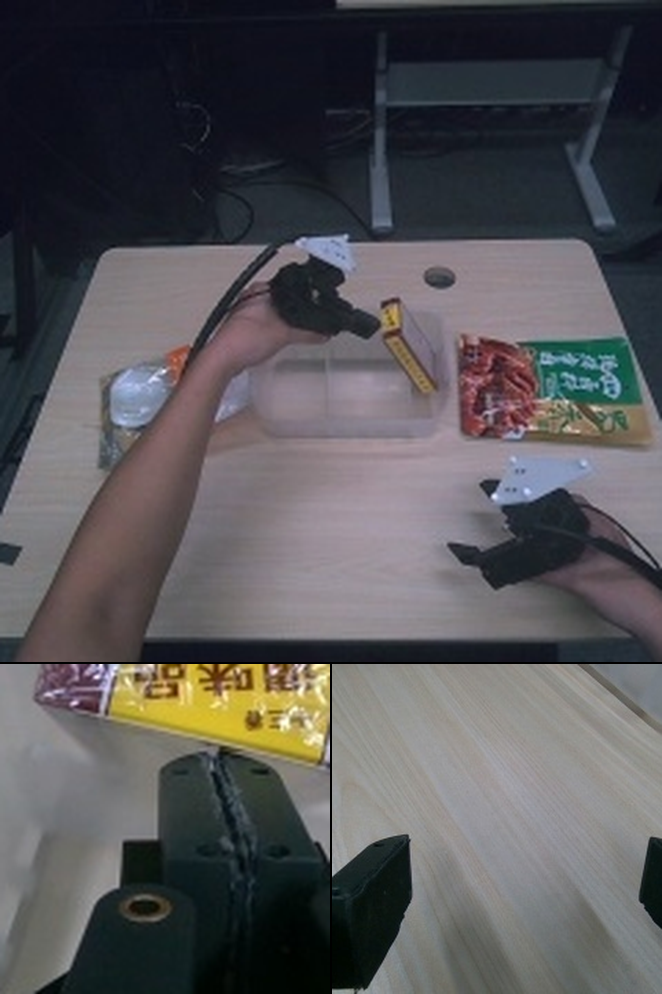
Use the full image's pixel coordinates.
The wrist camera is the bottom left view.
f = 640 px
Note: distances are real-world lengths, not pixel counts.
The Euclidean distance from the spot at x=19, y=864 to the spot at x=275, y=913 measures 0.163 metres.
Of the spot at x=56, y=907 and the spot at x=229, y=960, the one farther from the camera is the spot at x=56, y=907.
The range from the camera to the spot at x=19, y=864 is 0.231 metres.
Behind the spot at x=275, y=913, at a greater camera distance, sits the spot at x=27, y=843, by 0.152 metres.
From the look of it, the spot at x=19, y=849 is 0.231 metres from the camera.
In camera coordinates, the spot at x=97, y=872 has a depth of 0.236 metres.
